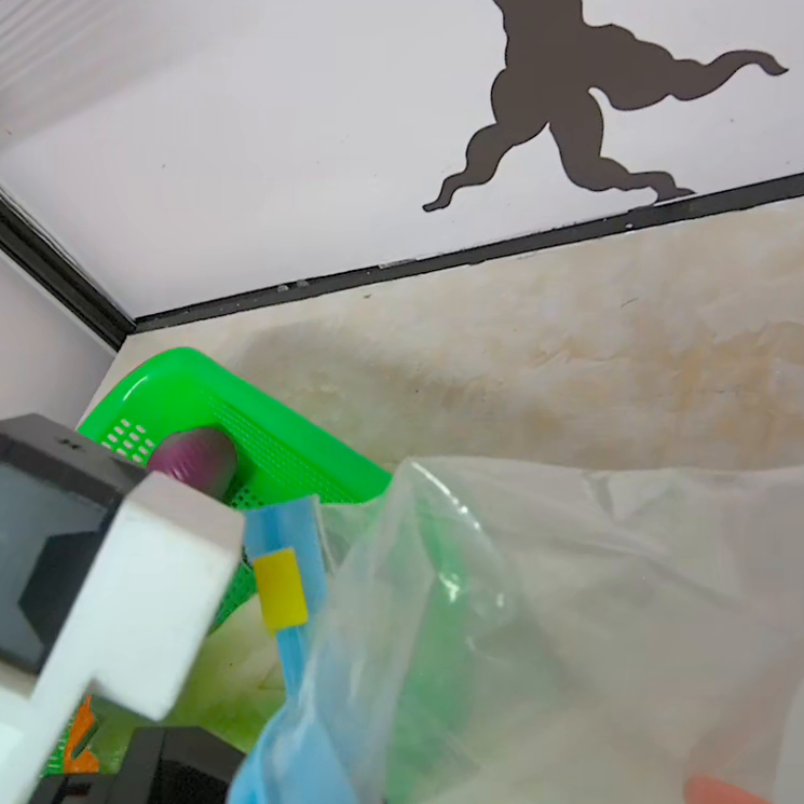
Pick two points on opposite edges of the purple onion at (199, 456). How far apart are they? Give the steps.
Actual span ≈ 5.6 cm
Endpoints: (162, 441), (235, 471)
Span in pixels = √((235 - 162)² + (471 - 441)²) = 79 px
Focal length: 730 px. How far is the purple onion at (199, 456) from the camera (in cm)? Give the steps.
Distance from the camera = focal length · actual span / span in pixels = 730 · 5.6 / 79 = 51.7 cm
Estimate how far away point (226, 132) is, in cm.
60.1
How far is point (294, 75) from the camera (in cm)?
53.7
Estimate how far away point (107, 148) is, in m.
0.67
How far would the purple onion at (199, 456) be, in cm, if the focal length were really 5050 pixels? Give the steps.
Distance from the camera = focal length · actual span / span in pixels = 5050 · 5.6 / 79 = 358.0 cm
